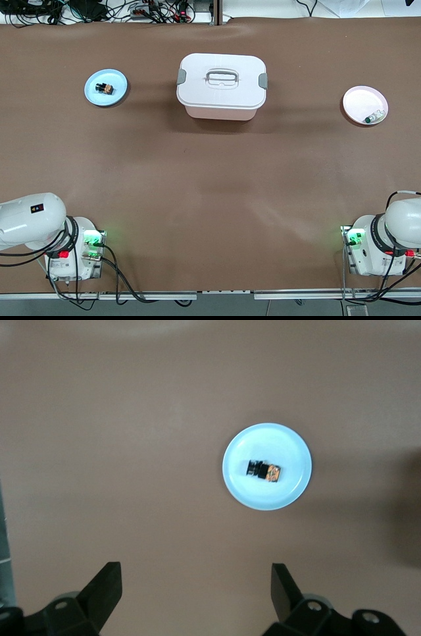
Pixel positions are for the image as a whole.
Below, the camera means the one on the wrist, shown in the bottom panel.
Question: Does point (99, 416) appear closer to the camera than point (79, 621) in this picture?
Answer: No

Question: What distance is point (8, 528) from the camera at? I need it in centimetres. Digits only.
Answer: 69.7

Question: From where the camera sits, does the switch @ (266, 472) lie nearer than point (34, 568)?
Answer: Yes

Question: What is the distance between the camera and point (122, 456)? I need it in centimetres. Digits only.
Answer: 61.2

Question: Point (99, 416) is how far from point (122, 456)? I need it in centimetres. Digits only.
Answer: 11.0

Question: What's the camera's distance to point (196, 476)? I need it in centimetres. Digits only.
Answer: 58.9

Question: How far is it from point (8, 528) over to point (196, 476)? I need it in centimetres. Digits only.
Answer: 55.6

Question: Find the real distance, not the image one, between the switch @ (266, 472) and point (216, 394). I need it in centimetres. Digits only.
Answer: 20.0

